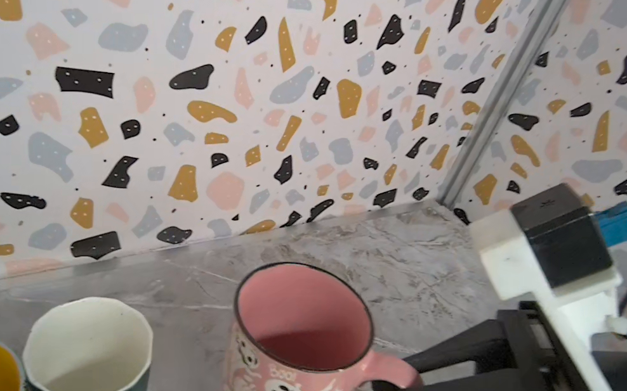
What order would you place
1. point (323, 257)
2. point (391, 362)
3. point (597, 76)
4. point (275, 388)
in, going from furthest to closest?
1. point (597, 76)
2. point (323, 257)
3. point (391, 362)
4. point (275, 388)

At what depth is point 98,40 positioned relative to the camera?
0.385 meters

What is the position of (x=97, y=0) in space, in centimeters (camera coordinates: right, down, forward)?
(-19.1, -15.9, 36.8)

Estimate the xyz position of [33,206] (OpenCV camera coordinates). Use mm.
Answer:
(-300, 12, 425)

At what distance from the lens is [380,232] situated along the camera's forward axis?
710 mm

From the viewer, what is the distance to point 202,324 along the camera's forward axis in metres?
0.457

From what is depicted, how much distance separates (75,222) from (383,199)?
1.720 ft

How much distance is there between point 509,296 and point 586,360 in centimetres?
4.1

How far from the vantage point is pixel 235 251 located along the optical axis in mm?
567

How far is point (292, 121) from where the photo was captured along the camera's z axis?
1.897 feet

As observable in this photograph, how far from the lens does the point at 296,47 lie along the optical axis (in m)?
0.520

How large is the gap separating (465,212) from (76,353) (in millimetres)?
763

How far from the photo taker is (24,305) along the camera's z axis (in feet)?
1.326

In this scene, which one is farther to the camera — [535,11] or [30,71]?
[535,11]

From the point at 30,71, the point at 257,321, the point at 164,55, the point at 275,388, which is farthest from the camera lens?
the point at 164,55

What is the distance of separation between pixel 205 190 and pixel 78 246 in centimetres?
16.7

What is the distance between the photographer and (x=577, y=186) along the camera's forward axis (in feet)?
2.450

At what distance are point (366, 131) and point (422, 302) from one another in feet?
0.824

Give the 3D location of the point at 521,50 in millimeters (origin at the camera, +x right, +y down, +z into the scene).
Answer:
(339, -221, 774)

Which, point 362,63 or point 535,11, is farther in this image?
point 535,11

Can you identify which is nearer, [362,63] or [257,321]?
[257,321]

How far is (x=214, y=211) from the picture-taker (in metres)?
0.581

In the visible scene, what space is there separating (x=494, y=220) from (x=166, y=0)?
348mm
